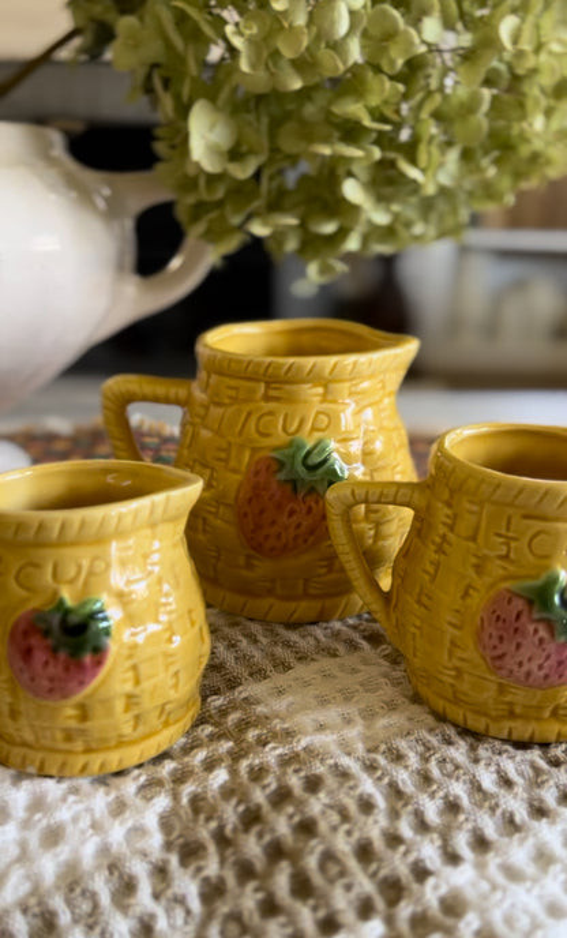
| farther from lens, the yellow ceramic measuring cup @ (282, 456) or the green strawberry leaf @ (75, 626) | yellow ceramic measuring cup |
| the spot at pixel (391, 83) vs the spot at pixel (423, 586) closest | spot at pixel (423, 586) |
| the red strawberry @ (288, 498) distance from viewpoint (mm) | 375 |
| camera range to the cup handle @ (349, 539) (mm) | 362 |
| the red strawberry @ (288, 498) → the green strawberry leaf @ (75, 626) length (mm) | 81 |
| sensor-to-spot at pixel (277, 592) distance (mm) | 389 |
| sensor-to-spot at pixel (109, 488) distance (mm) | 350 |
